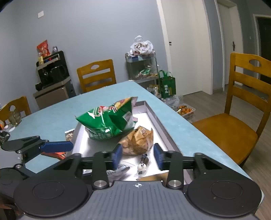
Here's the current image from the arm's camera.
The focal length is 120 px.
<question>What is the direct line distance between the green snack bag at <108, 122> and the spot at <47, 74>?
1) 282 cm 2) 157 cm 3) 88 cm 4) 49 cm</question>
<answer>2) 157 cm</answer>
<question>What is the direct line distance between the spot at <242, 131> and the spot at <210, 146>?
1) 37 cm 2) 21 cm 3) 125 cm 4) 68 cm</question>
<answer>4) 68 cm</answer>
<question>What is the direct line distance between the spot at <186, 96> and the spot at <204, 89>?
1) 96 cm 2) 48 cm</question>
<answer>2) 48 cm</answer>
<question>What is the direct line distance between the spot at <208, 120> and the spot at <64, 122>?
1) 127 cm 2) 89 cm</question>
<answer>2) 89 cm</answer>
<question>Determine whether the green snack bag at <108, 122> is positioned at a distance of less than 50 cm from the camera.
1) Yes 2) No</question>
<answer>1) Yes</answer>
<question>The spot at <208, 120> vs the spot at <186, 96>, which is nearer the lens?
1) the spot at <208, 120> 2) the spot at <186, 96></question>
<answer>1) the spot at <208, 120></answer>
